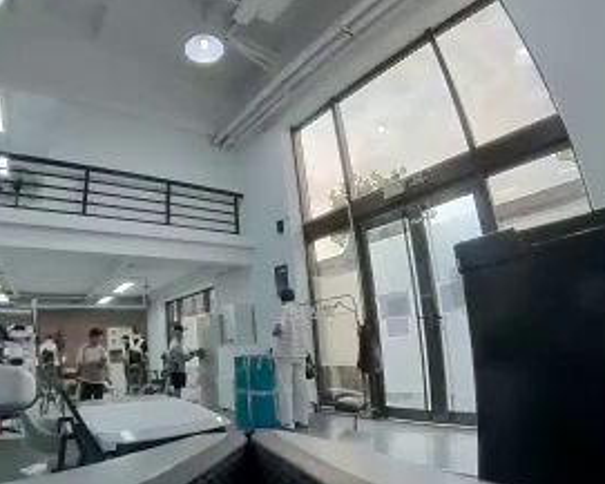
- What's the depth of pixel (262,357) in this frame?
- roughly 3.80 meters
- What's the camera's distance to pixel (496,112)?
- roughly 3.16 meters
- farther from camera: pixel (155,155) or pixel (21,159)?
- pixel (155,155)
- Which sits in front relative to the camera, pixel (3,375) or pixel (90,18)?
- pixel (3,375)
- Tell me the distance from the viewpoint to pixel (344,94).
- roughly 4.77 meters
- Give an estimate of the distance between pixel (3,375) and pixel (496,112).
- roughly 3.94 meters
